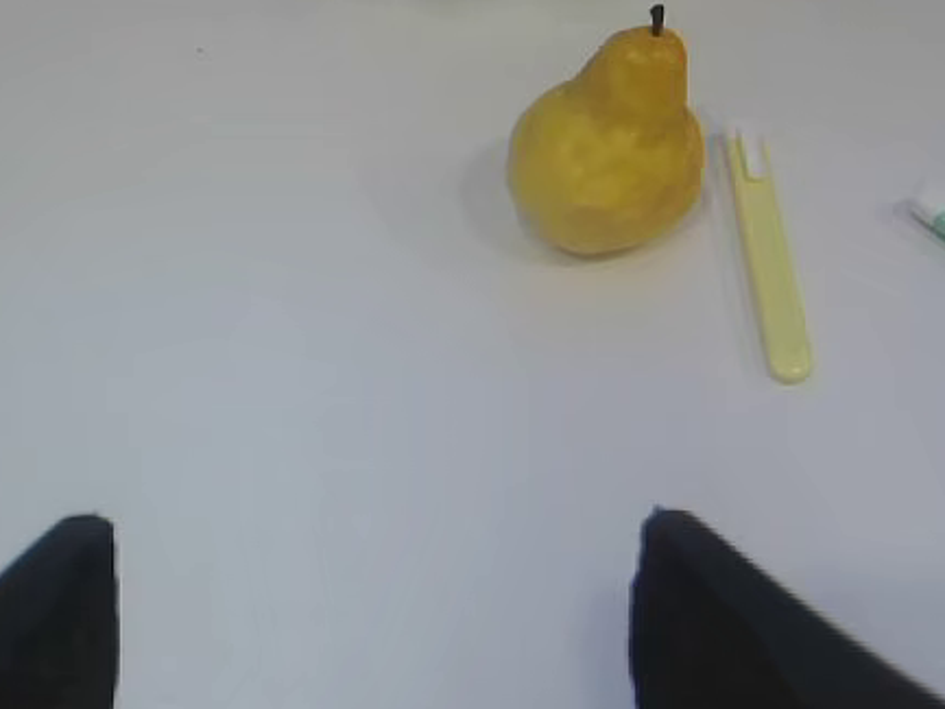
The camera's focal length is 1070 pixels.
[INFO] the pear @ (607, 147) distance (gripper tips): 30.2 centimetres
